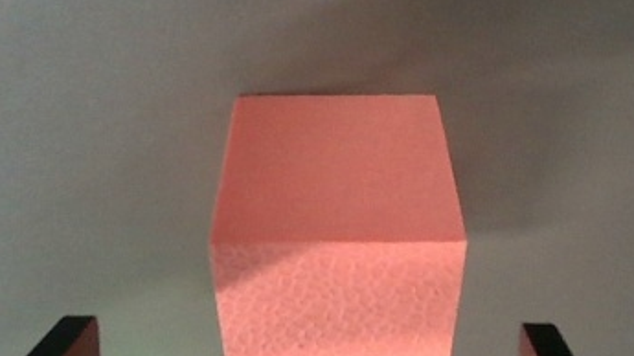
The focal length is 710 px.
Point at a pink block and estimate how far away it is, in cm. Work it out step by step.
Position in the image: (339, 244)
Edge pixels: (212, 246), (464, 246)
Apparent size = 464 − 212 = 252 px
Real size ≈ 5.7 cm
Depth = focal length × real size / apparent size = 710 × 5.7 / 252 = 16.1 cm
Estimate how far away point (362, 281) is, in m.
0.167
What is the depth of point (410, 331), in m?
0.177
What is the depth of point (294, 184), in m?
0.178
